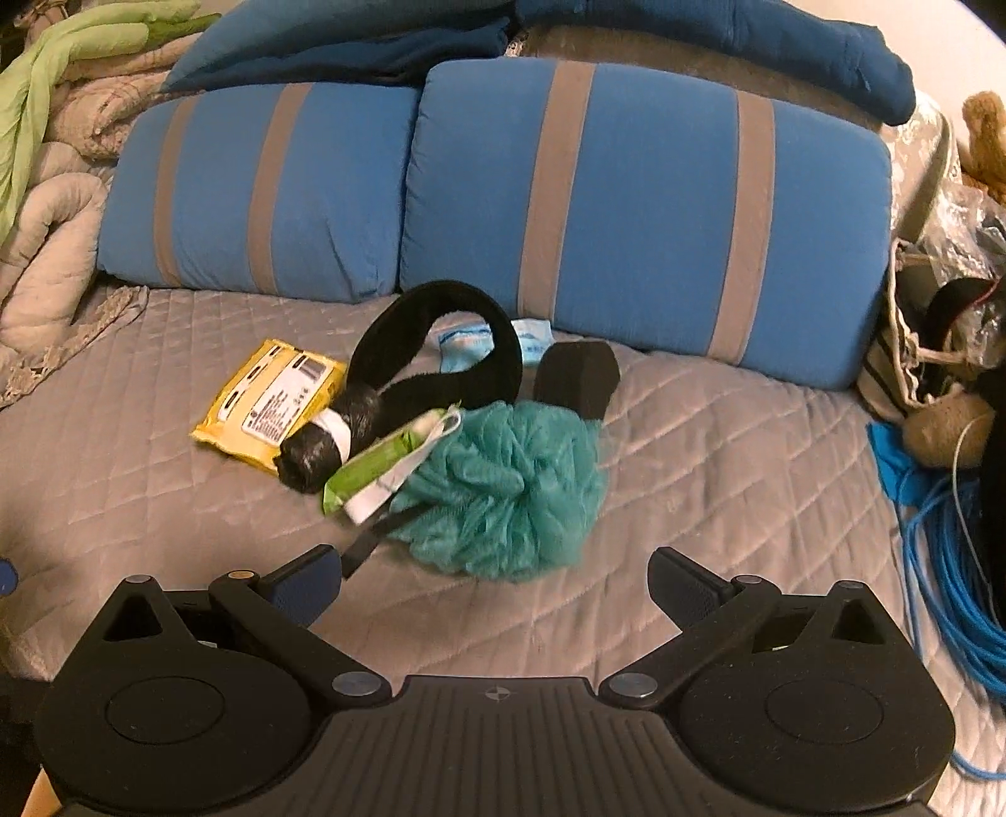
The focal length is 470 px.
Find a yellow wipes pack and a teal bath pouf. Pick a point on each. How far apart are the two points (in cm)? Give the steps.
Yellow wipes pack: pixel (271, 403), depth ≈ 36.0 cm
Teal bath pouf: pixel (503, 497), depth ≈ 24.6 cm
Gap across the image ≈ 20.0 cm
Depth gap = 36.0 - 24.6 = 11.4 cm
Distance = √(gap across the image² + depth gap²) = √(20.0² + 11.4²) = 23.0 cm
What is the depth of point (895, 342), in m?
0.363
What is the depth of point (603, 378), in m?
0.396
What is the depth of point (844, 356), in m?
0.431
